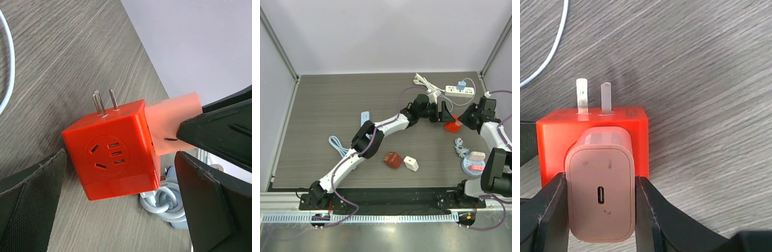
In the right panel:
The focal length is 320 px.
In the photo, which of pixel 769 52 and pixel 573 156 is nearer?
pixel 573 156

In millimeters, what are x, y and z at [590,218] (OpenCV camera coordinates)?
(-23, 39, 133)

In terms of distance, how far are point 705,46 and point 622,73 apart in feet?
0.187

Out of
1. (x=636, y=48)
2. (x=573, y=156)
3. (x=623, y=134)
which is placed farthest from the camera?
(x=636, y=48)

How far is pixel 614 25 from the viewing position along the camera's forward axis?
0.221 metres

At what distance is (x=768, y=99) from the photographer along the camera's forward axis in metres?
0.201

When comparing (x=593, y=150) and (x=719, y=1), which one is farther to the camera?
(x=719, y=1)

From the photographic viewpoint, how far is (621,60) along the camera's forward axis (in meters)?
0.223

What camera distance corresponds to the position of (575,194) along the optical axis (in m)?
0.129

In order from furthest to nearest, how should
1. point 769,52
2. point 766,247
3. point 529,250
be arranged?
point 769,52 → point 529,250 → point 766,247

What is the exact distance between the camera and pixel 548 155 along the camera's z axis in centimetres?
16.4

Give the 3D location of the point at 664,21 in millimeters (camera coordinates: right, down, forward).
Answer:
(11, -67, 212)

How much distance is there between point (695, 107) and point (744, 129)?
0.033 metres

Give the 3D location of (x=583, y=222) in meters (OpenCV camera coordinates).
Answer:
(-0.027, 0.041, 0.133)

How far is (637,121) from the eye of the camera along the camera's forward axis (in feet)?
0.541

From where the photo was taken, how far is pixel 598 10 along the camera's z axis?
0.729ft

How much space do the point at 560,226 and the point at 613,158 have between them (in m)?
0.033

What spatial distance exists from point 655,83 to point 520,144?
0.103 metres

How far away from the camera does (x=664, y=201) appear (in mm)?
106

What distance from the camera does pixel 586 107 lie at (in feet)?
0.605

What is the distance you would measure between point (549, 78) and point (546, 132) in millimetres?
91

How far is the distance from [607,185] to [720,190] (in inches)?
4.34

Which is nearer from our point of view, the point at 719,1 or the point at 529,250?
the point at 529,250
